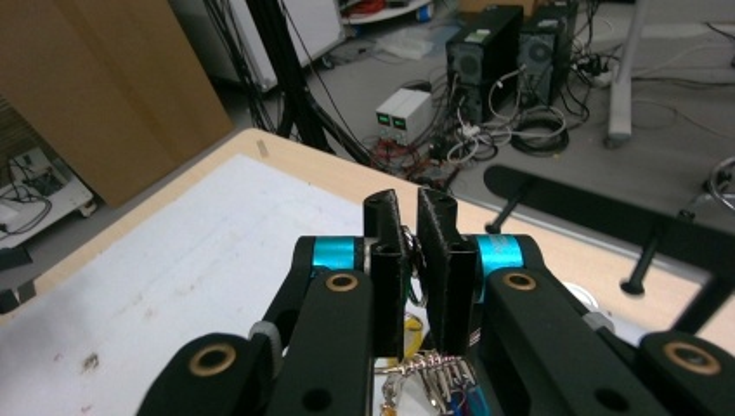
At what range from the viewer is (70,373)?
420 millimetres

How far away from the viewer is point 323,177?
1.929 feet

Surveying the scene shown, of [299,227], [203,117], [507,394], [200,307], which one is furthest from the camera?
[203,117]

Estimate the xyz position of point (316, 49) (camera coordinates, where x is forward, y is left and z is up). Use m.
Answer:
(2.388, 0.322, 1.005)

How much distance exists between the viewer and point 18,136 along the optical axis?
1.962 metres

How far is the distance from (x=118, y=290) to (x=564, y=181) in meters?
1.312

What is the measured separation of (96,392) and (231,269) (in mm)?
182

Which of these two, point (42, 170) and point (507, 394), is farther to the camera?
point (42, 170)

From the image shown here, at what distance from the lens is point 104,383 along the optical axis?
39.8cm

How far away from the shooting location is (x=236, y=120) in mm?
2199

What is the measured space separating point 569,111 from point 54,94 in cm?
210.8

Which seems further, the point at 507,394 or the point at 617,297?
the point at 617,297

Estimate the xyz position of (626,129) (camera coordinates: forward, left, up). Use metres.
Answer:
(1.335, -0.926, 0.280)

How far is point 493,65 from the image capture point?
153.0 cm

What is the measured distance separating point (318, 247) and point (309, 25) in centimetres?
249.0

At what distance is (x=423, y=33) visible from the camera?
2476 mm

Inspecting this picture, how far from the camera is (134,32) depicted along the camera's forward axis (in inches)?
63.60
